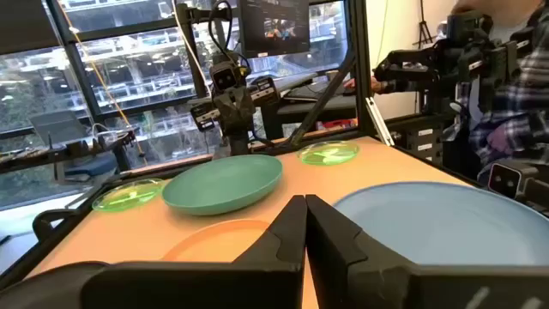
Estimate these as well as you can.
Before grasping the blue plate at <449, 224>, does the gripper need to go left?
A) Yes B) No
B) No
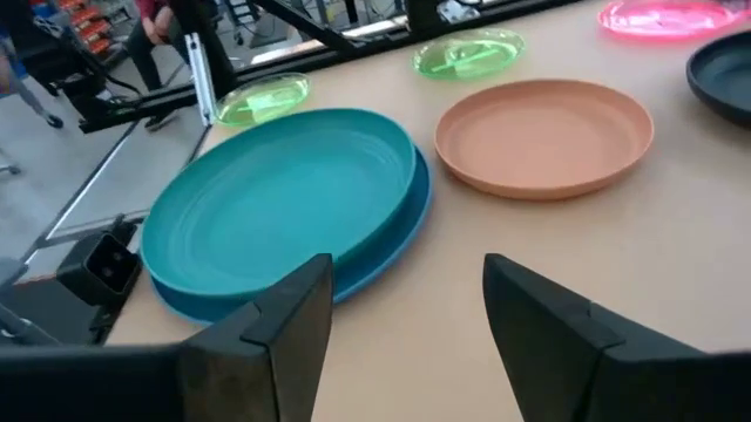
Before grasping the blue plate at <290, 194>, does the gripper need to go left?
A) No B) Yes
B) Yes
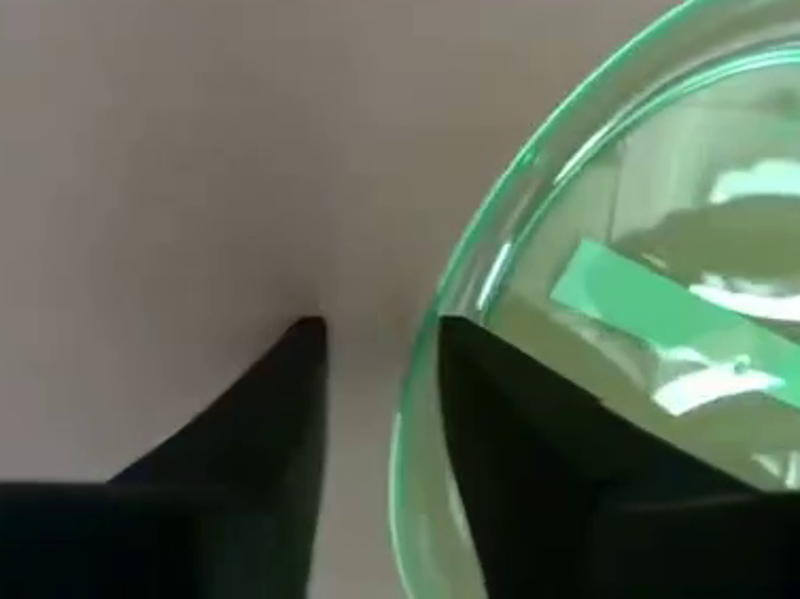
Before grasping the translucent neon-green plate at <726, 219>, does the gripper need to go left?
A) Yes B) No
B) No
